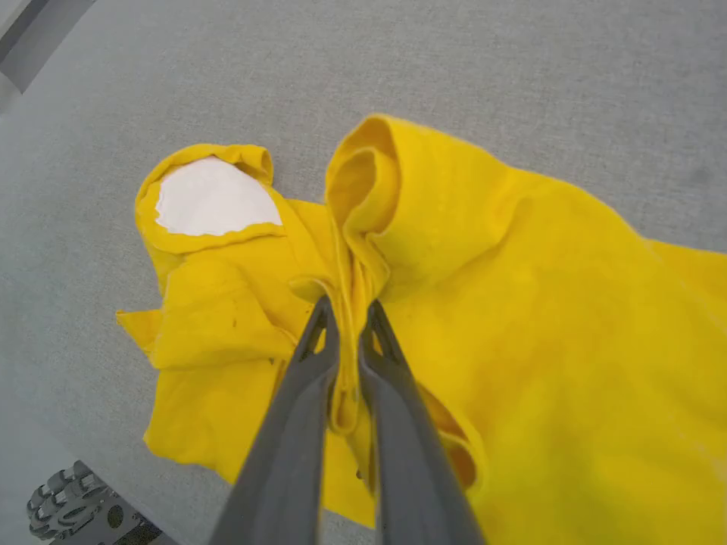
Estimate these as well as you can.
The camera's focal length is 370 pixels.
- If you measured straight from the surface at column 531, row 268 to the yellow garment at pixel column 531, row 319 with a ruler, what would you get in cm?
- 2.0 centimeters.
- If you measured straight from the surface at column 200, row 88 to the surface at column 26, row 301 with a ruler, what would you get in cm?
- 22.6 centimeters.
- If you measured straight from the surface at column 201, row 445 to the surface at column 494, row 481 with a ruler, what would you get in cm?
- 13.7 centimeters.
